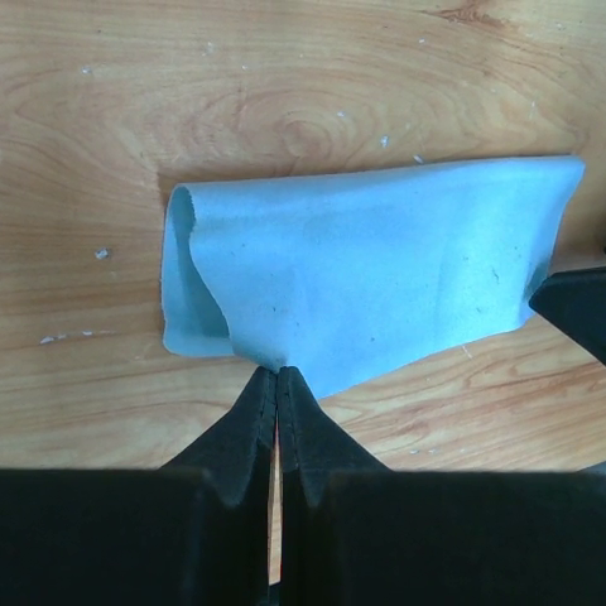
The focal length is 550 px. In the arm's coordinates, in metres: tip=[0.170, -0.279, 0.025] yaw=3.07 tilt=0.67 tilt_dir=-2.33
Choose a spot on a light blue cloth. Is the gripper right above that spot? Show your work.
Light blue cloth: pixel (337, 274)
Where the gripper would land: (260, 356)
Offset right in the image ≈ 0.026 m
Offset up in the image ≈ 0.022 m
Image right, in the arm's axes = (cos(yaw), sin(yaw)) = (cos(3.07), sin(3.07)) = (-0.997, 0.072)
Image up, in the arm's axes = (-sin(yaw), cos(yaw)) = (-0.072, -0.997)
Move = offset right × image right + offset up × image up = 0.026 × (-0.997, 0.072) + 0.022 × (-0.072, -0.997) = (-0.028, -0.020) m
Target = tip + move = (0.170, -0.279) + (-0.028, -0.020) = (0.142, -0.299) m
Length of the move = √((-0.028)² + (-0.020)²) = 0.034 m
Lined up (within 0.02 m)? 0.034 ≥ 0.02, so no
